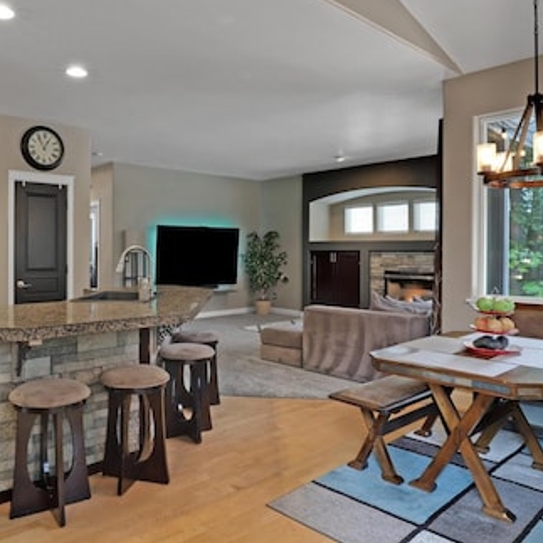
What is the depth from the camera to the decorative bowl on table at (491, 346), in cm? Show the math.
Edges: (464, 348), (518, 348)
True span across the view ≈ 31.4 cm
Span in pixels = 518 - 464 = 54 px
Focal length ≈ 520 px
Distance from the camera = focal length × true span / span in pixels = 520 × 31.4 / 54 = 302.4 cm
